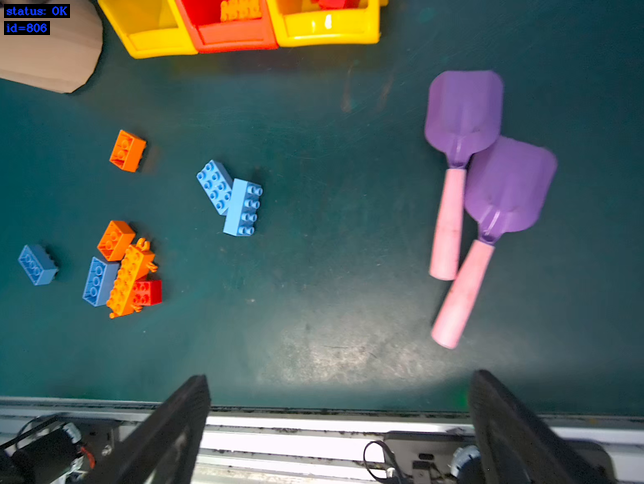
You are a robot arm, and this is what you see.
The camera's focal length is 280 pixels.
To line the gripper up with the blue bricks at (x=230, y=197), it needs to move 11.4 centimeters to the left.
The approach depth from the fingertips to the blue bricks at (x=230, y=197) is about 25.9 centimeters.
